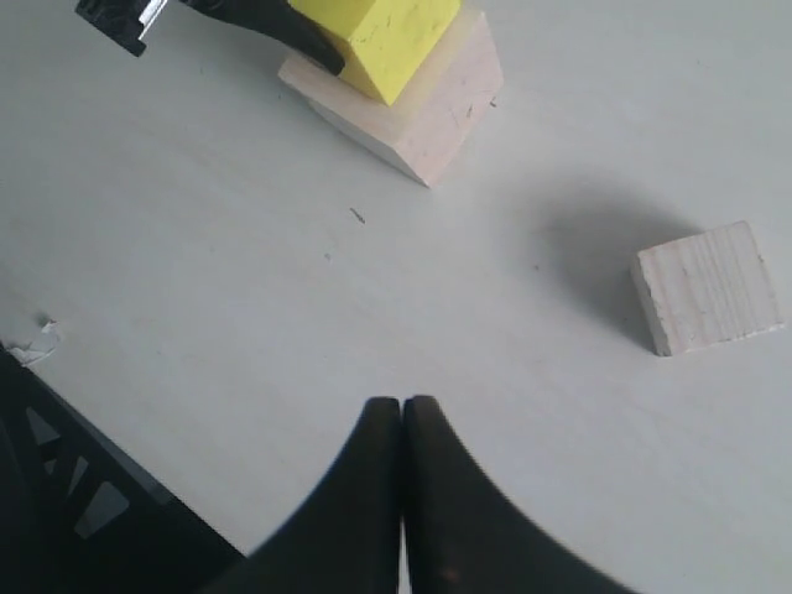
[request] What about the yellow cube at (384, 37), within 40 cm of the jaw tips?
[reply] yes
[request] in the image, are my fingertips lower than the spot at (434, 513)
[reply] no
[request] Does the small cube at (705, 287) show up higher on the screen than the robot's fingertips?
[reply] yes
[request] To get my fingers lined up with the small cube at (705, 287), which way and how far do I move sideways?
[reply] right by 14.1 cm
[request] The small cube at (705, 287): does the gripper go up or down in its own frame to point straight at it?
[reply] down
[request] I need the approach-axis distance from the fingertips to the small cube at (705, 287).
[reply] 15.5 cm
